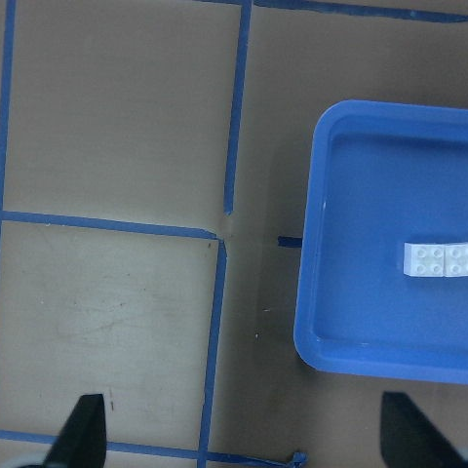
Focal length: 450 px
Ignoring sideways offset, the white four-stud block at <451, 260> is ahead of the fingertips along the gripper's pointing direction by 28.7 cm.
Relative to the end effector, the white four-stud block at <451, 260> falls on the right.
